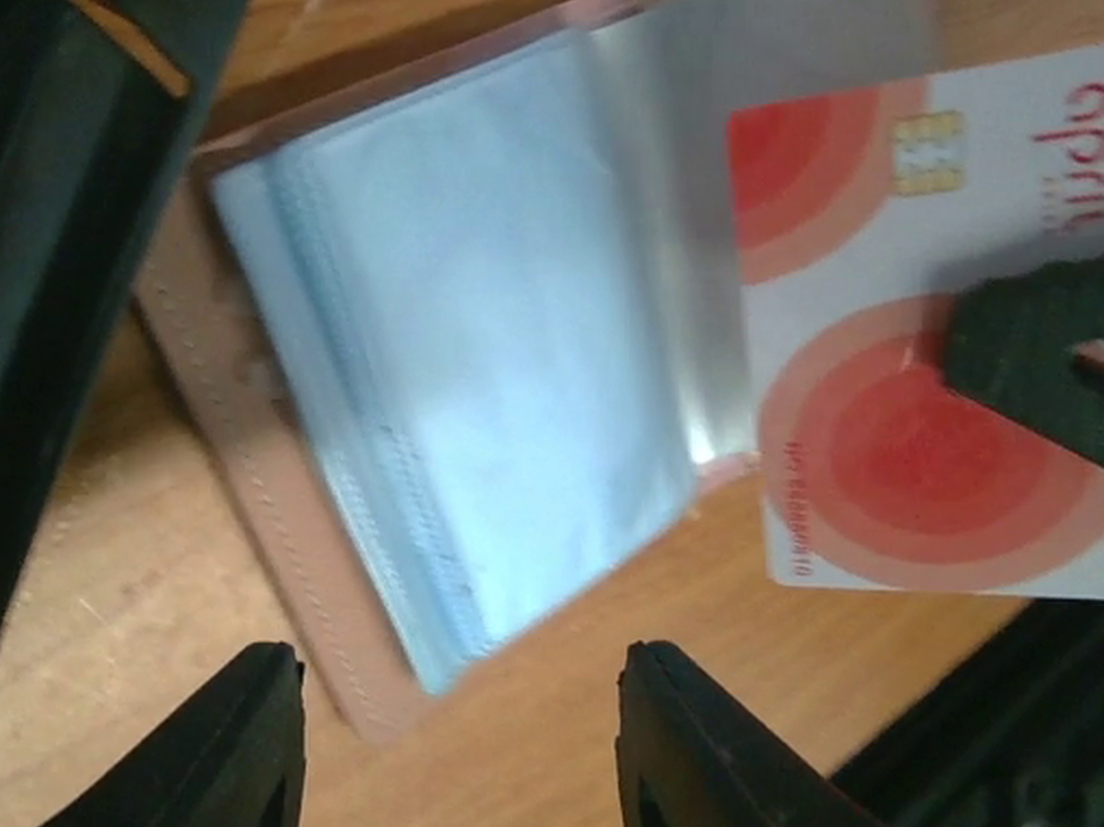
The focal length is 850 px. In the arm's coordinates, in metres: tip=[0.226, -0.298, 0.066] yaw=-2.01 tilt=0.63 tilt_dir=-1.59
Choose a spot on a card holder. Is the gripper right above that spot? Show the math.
Card holder: pixel (354, 467)
Going straight down, the gripper lands at: (286, 555)
Error right in the image ≈ 0.009 m
Error up in the image ≈ 0.014 m
Image right, in the arm's axes = (cos(yaw), sin(yaw)) = (cos(-2.01), sin(-2.01)) = (-0.425, -0.905)
Image up, in the arm's axes = (-sin(yaw), cos(yaw)) = (0.905, -0.425)
Move = error right * image right + error up * image up = 0.009 * (-0.425, -0.905) + 0.014 * (0.905, -0.425) = (0.009, -0.014) m
Goal = tip + move = (0.226, -0.298) + (0.009, -0.014) = (0.235, -0.312) m
Distance to move = sqrt(0.009^2 + (-0.014)^2) = 0.017 m
Lined up (within 0.02 m)? 0.017 < 0.02, so yes
